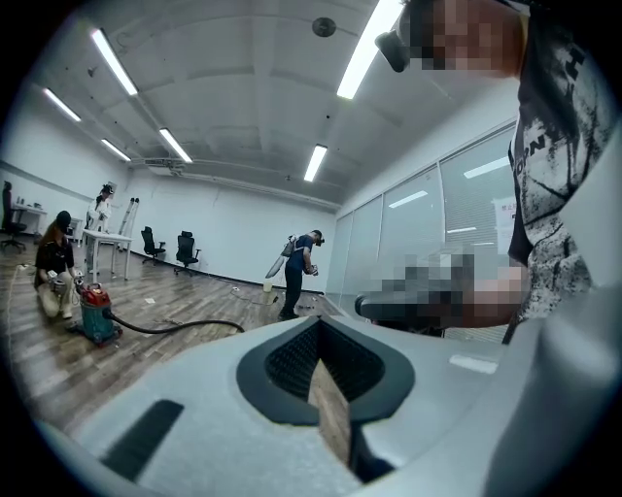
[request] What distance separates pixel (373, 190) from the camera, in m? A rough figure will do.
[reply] 2.71
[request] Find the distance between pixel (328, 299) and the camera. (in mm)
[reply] 4007
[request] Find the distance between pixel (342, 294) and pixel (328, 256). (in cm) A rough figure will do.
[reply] 156
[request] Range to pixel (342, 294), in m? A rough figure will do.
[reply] 3.24
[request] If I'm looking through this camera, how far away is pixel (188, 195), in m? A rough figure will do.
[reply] 3.56
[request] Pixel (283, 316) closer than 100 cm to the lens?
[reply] No
